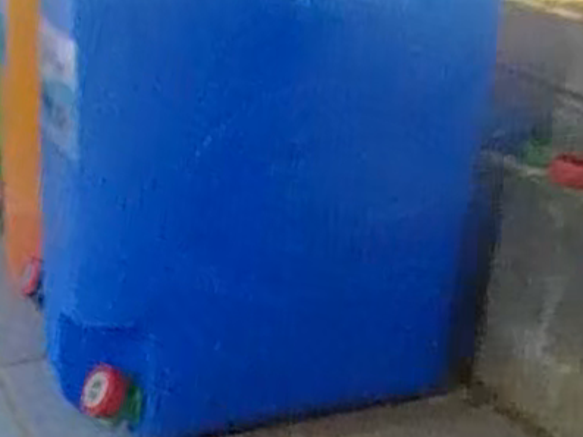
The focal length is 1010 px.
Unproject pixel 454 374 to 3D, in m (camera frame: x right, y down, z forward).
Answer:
(0.141, 0.135, 0.887)

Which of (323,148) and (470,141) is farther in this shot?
(470,141)

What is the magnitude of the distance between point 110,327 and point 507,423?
0.341 metres

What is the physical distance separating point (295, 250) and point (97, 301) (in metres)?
0.177

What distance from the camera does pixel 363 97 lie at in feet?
2.396

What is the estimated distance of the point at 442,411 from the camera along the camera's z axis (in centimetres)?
87.6

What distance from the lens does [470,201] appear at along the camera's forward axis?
0.856 metres

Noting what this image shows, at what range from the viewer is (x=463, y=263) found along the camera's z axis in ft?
2.839

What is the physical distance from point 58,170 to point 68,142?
40 millimetres

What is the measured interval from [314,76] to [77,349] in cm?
34.4

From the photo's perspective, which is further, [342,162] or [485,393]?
[485,393]

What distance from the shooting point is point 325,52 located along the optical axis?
0.676 metres

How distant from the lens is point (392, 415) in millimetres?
863

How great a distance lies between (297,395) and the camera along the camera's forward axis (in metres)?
0.861

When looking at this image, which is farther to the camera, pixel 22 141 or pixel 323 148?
pixel 22 141

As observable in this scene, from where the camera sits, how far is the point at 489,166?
0.852m

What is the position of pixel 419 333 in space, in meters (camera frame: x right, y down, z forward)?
(0.109, 0.099, 0.874)

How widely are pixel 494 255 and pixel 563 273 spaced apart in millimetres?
61

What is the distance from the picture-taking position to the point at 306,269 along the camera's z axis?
0.828 m

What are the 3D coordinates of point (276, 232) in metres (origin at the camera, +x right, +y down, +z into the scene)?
(-0.012, 0.011, 0.803)

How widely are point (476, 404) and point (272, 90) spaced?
0.339 meters
